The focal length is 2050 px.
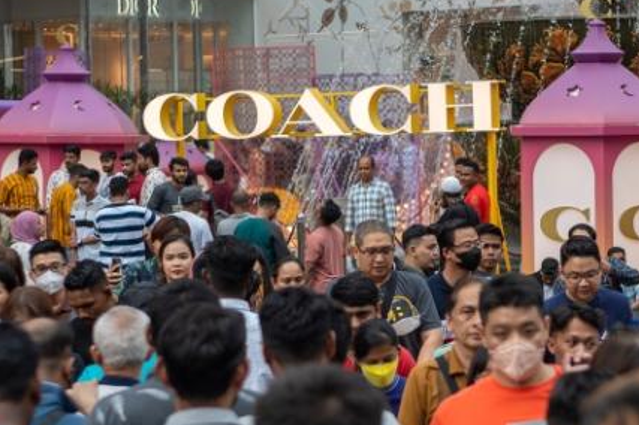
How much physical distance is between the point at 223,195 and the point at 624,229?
514cm

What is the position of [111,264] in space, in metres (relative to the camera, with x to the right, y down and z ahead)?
(-1.30, 0.32, 12.87)

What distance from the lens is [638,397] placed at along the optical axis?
287 centimetres

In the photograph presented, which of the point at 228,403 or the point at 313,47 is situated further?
the point at 313,47

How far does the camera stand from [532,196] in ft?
55.5

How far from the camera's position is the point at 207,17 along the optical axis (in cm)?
3338

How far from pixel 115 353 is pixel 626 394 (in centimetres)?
429

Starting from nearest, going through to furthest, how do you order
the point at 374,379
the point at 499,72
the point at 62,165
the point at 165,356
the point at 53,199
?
the point at 165,356 < the point at 374,379 < the point at 53,199 < the point at 62,165 < the point at 499,72

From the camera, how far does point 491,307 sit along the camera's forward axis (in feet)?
23.3

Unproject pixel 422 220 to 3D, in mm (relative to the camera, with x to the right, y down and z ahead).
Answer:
(1095, 87, 21741)

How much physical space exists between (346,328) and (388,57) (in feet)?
82.2

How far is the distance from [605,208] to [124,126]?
25.1 ft

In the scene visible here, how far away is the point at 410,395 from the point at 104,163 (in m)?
13.1

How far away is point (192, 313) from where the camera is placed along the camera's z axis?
515cm

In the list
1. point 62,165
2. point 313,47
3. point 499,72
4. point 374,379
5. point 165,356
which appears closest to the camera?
point 165,356

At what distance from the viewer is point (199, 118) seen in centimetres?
2193

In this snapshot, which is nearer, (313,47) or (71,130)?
(71,130)

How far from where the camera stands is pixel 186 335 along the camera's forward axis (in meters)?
5.06

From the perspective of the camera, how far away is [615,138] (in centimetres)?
1663

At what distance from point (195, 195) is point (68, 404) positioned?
9.46 metres

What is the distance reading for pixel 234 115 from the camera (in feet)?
66.0

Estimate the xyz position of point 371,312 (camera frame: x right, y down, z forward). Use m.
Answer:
(0.23, 0.43, 8.81)

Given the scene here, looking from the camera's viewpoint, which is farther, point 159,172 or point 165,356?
point 159,172
